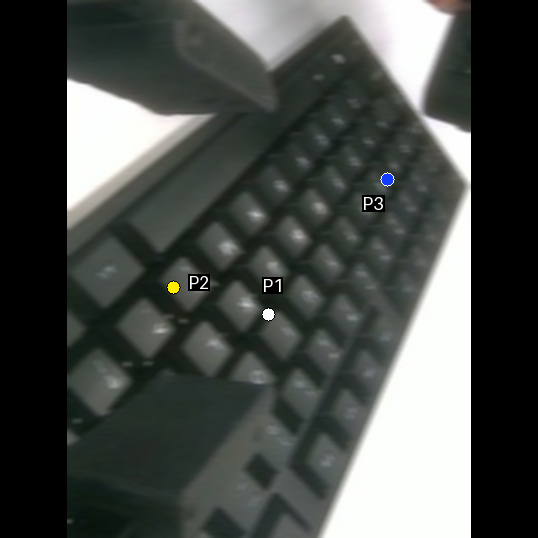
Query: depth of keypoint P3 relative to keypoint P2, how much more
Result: about 0.083 m
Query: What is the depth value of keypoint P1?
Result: about 0.173 m
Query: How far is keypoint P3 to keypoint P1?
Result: about 0.104 m
